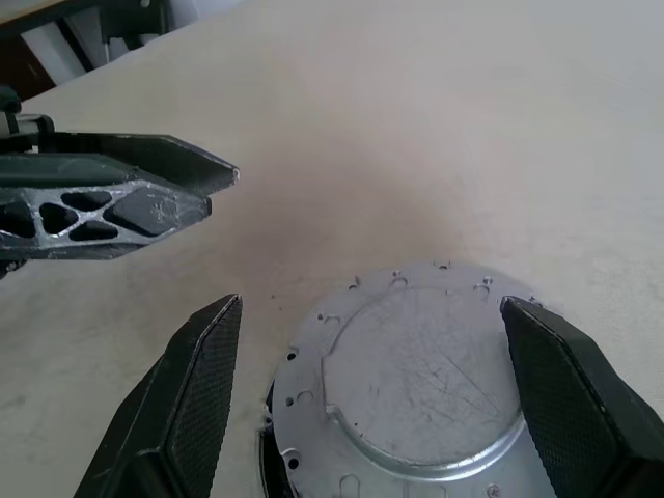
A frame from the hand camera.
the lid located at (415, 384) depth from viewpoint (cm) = 9.1
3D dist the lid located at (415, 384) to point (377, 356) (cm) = 1.1
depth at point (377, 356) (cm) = 9.7
